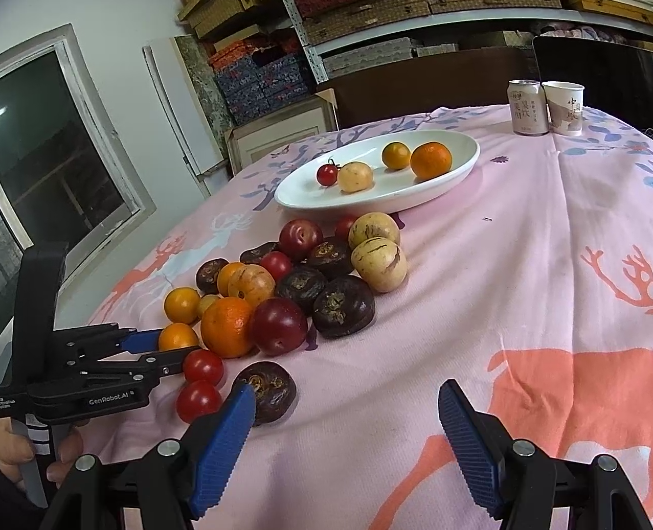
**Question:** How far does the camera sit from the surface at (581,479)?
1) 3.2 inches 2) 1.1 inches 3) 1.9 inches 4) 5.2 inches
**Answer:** 3)

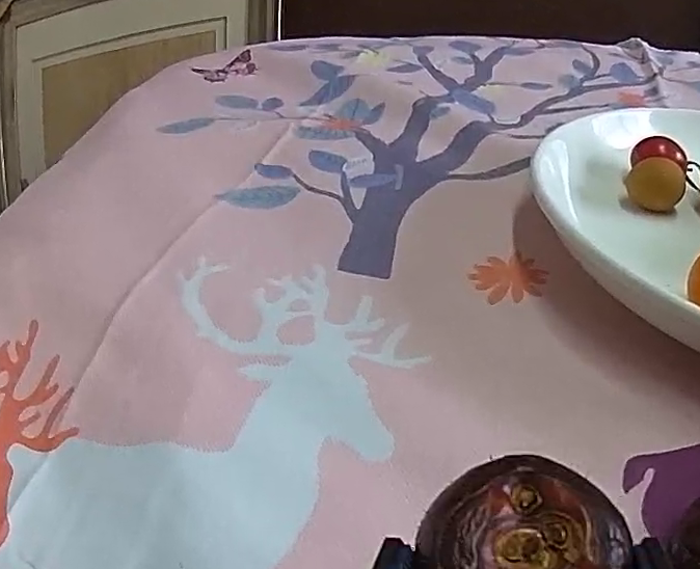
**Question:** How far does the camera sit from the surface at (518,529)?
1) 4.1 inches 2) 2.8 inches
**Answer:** 1)

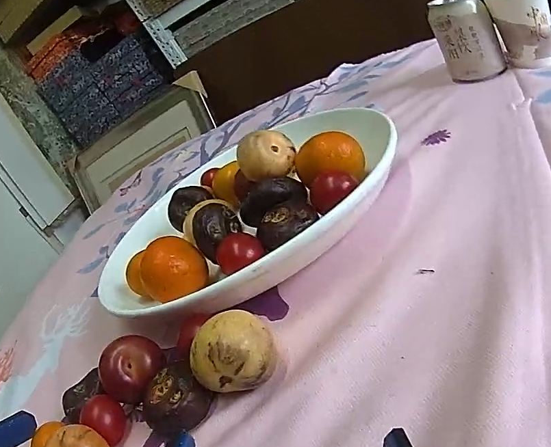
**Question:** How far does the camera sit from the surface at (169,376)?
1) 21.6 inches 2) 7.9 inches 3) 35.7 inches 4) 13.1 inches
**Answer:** 2)

